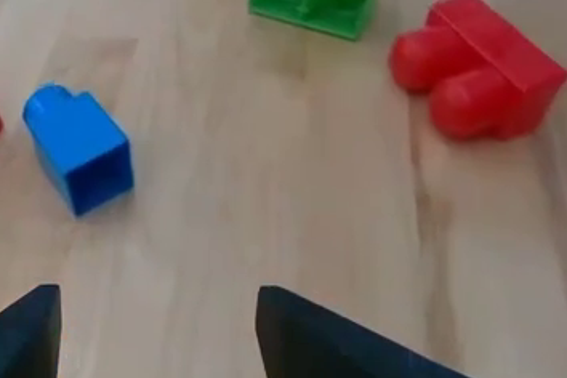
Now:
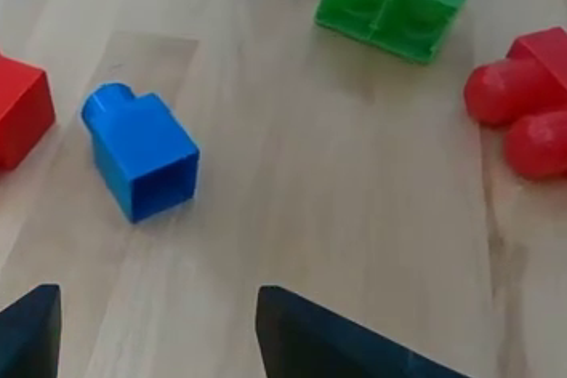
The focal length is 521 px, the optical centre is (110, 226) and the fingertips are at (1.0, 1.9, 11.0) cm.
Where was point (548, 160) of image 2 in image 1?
[467, 120]
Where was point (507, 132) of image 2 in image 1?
[430, 96]
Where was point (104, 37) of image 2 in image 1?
[49, 44]
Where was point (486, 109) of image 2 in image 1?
[407, 77]
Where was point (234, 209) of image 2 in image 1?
[174, 194]
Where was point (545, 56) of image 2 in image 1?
[454, 20]
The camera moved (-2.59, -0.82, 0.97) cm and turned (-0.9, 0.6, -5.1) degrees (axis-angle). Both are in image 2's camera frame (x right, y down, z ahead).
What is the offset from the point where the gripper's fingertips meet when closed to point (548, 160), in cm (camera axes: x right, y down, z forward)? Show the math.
In image 1: (467, 120)
Lens distortion: small
With the camera's turn undone = (467, 120) rotated by (0.9, -0.6, 5.1) degrees = (468, 144)
Parallax in x = 468 - 548 = -80 px
Pixels from centre = 468 - 110 = 358 px
Depth = (focal length * move right - pixels from centre * move ahead) / parallax = (521 * (-2.59) - 358 * 0.97) / (-80) = (-1349.39 - 347.26) / (-80) = -1696.65 / (-80) = 21.2 cm
Right of the camera: about 18.1 cm
Down from the camera: about -2.7 cm
From the fingertips = (right, down, depth) - fingertips = (18.1, -2.7, 21.2) - (1.0, 1.9, 11.0) = (17.1, -4.6, 10.2) cm
Is that point where the fingertips would close? no
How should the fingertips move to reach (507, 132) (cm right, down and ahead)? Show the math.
In image 1: (430, 96)
Lens distortion: small
With the camera's turn undone = (430, 96) rotated by (0.9, -0.6, 5.1) degrees = (434, 117)
Parallax in x = 434 - 507 = -73 px
Pixels from centre = 434 - 110 = 324 px
Depth = (focal length * move right - pixels from centre * move ahead) / parallax = (521 * (-2.59) - 324 * 0.97) / (-73) = (-1349.39 - 314.28) / (-73) = -1663.67 / (-73) = 22.8 cm
Right of the camera: about 17.7 cm
Down from the camera: about -4.2 cm
From the fingertips = (right, down, depth) - fingertips = (17.7, -4.2, 22.8) - (1.0, 1.9, 11.0) = (16.7, -6.1, 11.8) cm
Is that point where the fingertips would close? no
